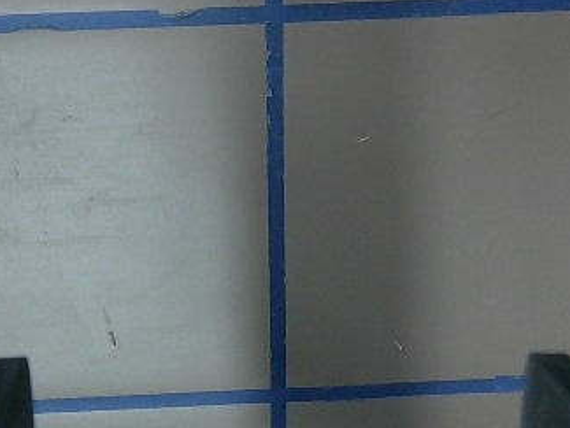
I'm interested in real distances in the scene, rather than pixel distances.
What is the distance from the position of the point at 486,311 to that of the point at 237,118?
0.20 m

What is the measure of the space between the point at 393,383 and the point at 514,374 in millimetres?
77

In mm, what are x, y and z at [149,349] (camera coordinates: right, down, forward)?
(-84, 84, 508)

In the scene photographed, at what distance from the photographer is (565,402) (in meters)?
0.13

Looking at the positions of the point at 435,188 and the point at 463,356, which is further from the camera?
the point at 463,356

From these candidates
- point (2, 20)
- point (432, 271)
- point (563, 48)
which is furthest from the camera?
point (432, 271)

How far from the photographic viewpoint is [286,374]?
0.52 metres

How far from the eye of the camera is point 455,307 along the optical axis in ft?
1.70

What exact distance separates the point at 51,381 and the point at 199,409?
0.309ft

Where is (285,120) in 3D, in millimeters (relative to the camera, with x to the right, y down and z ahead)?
(0, -54, 471)

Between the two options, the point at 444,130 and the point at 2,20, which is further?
the point at 444,130

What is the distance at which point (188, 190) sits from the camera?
47.9 cm

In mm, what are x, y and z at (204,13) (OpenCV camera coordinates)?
(-45, -111, 448)

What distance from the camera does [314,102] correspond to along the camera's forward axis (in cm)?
47.0

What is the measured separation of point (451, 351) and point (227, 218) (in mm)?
167

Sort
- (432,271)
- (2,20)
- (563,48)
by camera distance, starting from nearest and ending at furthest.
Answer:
(2,20) < (563,48) < (432,271)

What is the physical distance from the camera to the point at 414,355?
52.7cm

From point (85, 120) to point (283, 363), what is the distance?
19.5 centimetres

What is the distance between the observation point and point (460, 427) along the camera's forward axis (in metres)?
0.55

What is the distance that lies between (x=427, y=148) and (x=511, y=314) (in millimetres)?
122

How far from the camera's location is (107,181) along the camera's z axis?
472mm

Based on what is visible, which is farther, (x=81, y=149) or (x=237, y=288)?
(x=237, y=288)

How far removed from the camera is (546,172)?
0.50 metres
